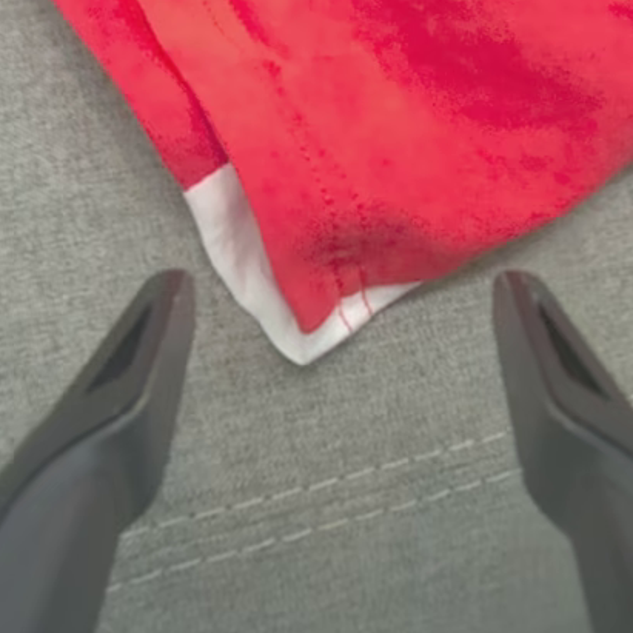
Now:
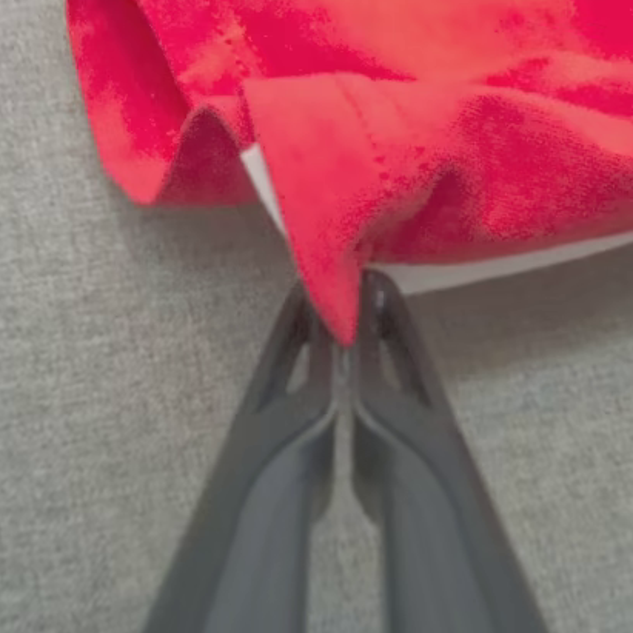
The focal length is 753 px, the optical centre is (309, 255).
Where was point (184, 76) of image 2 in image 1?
out of view
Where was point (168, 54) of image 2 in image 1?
out of view
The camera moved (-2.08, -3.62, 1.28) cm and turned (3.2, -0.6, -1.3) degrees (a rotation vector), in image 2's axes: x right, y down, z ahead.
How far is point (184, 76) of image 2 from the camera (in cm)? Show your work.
Same point in image 1: out of view, so can't triangulate
Depth ≈ 14.3 cm
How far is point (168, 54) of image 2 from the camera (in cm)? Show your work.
Same point in image 1: out of view, so can't triangulate
Depth ≈ 14.3 cm
